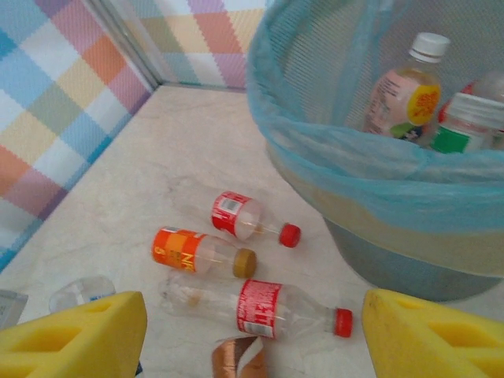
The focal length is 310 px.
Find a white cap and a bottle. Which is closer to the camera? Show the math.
White cap: at (429, 46), depth ≈ 29.2 cm
Bottle: at (277, 311), depth ≈ 34.7 cm
Compare the depths: 29.2 < 34.7
Answer: white cap
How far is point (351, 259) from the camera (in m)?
0.377
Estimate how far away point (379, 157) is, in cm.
14.1
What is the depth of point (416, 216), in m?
0.138
